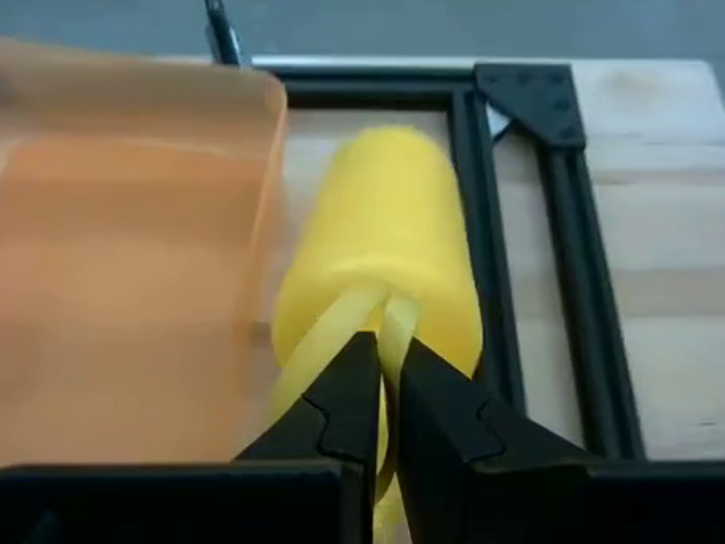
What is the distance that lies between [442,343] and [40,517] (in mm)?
103

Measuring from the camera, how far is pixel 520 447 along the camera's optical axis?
0.061m

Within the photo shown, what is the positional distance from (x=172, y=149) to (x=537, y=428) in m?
0.299

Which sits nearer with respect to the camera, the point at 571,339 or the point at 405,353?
the point at 405,353

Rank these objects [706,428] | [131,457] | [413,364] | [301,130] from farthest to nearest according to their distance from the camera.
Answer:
[301,130]
[706,428]
[131,457]
[413,364]

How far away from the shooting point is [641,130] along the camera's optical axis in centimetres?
34.1

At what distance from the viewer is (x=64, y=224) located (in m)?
0.291

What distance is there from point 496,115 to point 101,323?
0.256 m

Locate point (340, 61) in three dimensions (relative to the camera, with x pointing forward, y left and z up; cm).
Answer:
(34.4, 1.5, 14.0)

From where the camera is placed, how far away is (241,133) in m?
0.312

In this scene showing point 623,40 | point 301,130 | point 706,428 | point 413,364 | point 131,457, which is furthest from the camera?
point 623,40

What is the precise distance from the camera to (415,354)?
0.091 meters

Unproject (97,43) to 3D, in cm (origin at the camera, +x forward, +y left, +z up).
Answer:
(147.3, 77.4, 66.6)

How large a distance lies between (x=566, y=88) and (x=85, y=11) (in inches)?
65.86

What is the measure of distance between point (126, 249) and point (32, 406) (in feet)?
0.309

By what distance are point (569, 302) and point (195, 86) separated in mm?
233

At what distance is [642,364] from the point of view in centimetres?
28.4

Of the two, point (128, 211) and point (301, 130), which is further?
point (301, 130)

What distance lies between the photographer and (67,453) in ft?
0.814

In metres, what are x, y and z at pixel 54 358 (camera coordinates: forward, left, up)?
(0.264, 0.162, -0.045)

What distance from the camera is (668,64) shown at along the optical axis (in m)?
0.364

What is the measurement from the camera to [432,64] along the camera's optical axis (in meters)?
0.342

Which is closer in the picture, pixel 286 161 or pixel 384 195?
pixel 384 195
